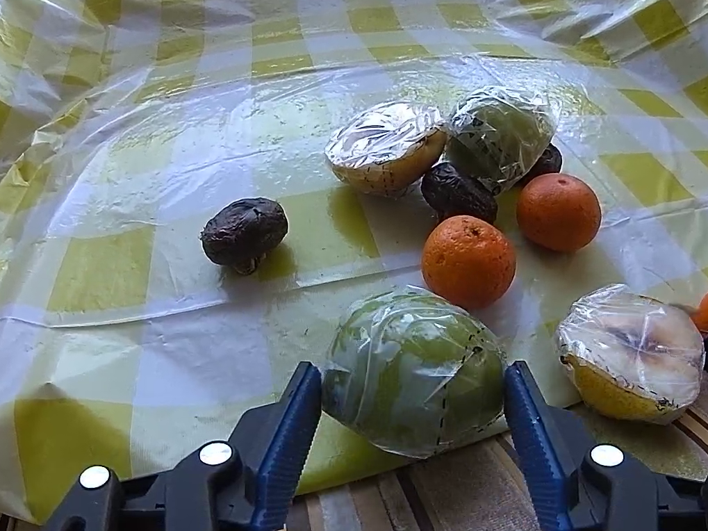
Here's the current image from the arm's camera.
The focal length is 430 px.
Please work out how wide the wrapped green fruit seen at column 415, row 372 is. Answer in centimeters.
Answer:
Roughly 5.2 cm.
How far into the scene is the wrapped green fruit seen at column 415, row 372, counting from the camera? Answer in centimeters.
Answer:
Close to 10.6 cm.
